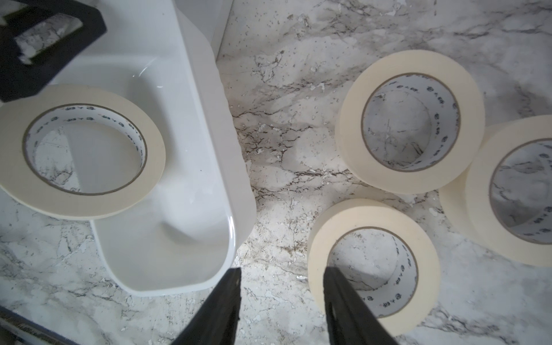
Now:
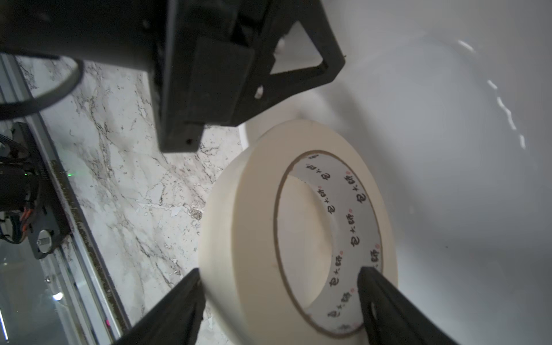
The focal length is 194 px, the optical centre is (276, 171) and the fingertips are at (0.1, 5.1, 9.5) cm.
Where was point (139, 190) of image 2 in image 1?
[50, 256]
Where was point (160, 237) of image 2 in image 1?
[84, 274]
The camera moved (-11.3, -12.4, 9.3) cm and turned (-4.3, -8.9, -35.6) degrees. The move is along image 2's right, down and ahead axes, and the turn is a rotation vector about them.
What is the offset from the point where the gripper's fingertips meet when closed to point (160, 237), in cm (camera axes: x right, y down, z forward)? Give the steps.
Match in image 1: (84, 274)
Lens distortion: small
Corrected for the turn = (84, 274) rotated by (4.3, 8.9, 35.6) degrees = (121, 143)
Parallax in y = 143 - 237 = -94 px
Pixels from centre = 143 - 171 = -28 px
Depth = (focal length * move down - pixels from centre * move ahead) / parallax = (194 * (-12.4) - (-28) * 9.3) / (-94) = (-2405.6 - (-260.4)) / (-94) = -2145.2 / (-94) = 22.8 cm
Right of the camera ~ -13.7 cm
Down from the camera ~ 7.3 cm
Offset = (right, down, depth) - fingertips = (-13.7, 7.3, 22.8) - (0.1, 5.1, 9.5) = (-13.8, 2.2, 13.3) cm
Between the fingers? no
